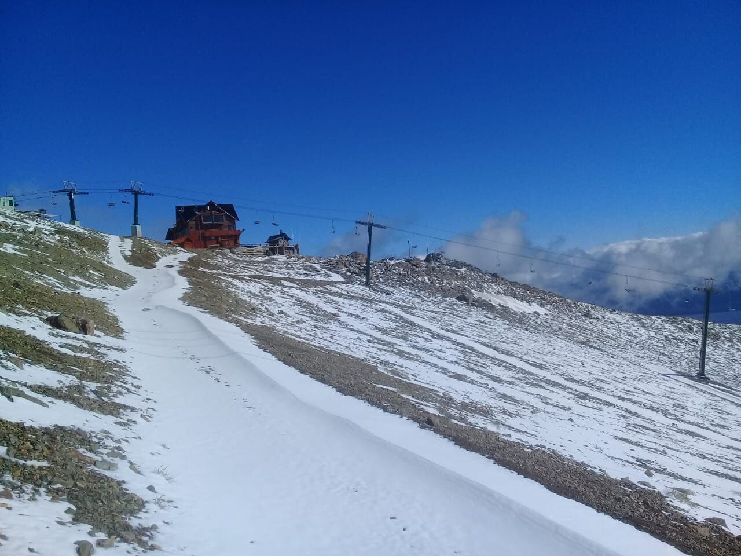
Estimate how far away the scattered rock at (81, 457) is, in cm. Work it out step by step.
Endpoints: (67, 451), (94, 465)
True span: about 46.3 cm
Span in the image = sqrt((94 - 67)^2 + (465 - 451)^2) = 30 px
Focal length: about 480 px
Depth = focal length * true span / span in the image = 480 * 46.3 / 30 = 740.8 cm
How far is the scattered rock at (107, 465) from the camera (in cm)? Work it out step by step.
Endpoints: (95, 463), (117, 467)
True span: about 36.8 cm
Span in the image = sqrt((117 - 95)^2 + (467 - 463)^2) = 22 px
Depth = focal length * true span / span in the image = 480 * 36.8 / 22 = 802.9 cm
